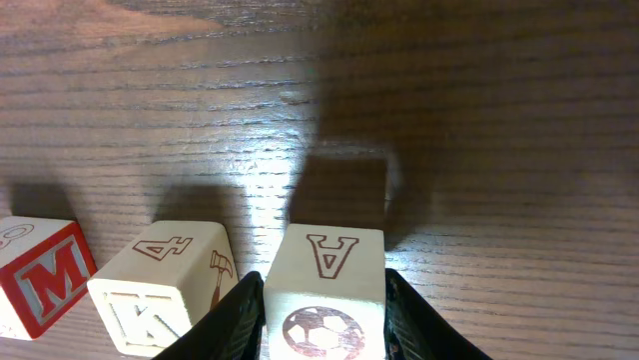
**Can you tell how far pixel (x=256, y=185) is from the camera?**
Pixel (x=256, y=185) sits about 10.3 cm away.

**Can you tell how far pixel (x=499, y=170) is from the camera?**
Pixel (x=499, y=170) sits about 8.8 cm away.

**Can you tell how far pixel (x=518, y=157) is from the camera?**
Pixel (x=518, y=157) sits about 8.6 cm away.

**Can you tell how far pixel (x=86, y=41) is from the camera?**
Pixel (x=86, y=41) sits about 9.2 cm away.

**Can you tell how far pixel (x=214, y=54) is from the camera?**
Pixel (x=214, y=54) sits about 8.8 cm away.

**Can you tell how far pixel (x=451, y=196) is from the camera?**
Pixel (x=451, y=196) sits about 9.4 cm away.

